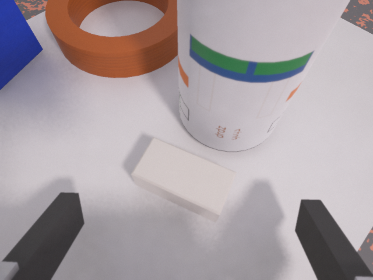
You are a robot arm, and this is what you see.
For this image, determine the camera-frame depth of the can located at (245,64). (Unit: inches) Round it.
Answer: 4 in.
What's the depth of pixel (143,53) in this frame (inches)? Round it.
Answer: 7 in.
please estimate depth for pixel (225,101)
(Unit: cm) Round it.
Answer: 12 cm.
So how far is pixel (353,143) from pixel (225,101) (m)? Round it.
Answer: 0.11 m.
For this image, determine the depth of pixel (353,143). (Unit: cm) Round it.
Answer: 17 cm.
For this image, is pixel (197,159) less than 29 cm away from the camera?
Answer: Yes.
